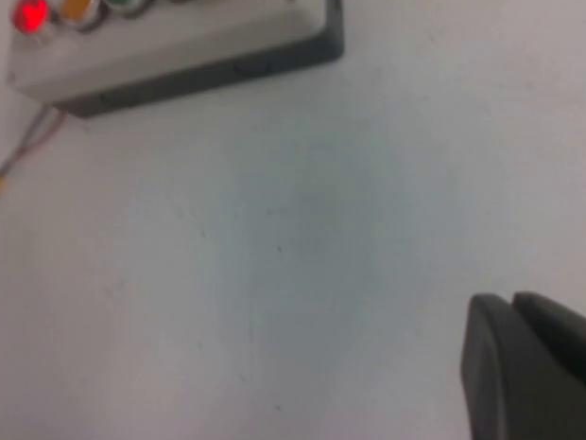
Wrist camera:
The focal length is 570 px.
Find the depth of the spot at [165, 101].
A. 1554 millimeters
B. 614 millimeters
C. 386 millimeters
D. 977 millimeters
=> C
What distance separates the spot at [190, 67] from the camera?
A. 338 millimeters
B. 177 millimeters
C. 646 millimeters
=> A
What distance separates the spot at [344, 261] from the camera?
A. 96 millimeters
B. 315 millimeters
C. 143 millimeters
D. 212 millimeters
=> B
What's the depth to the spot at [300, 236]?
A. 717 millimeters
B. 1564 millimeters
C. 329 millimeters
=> C
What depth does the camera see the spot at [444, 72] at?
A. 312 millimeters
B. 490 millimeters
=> A
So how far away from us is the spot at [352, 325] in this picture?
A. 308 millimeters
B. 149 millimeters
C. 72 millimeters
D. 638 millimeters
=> A
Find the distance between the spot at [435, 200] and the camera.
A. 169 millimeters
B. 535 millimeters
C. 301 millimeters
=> C
